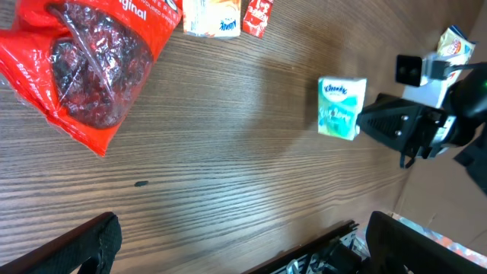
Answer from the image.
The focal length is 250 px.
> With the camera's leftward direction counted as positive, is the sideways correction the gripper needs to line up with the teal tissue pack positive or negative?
negative
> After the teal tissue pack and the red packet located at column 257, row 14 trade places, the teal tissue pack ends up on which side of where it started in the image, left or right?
left
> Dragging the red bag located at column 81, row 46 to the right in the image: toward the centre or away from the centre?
toward the centre
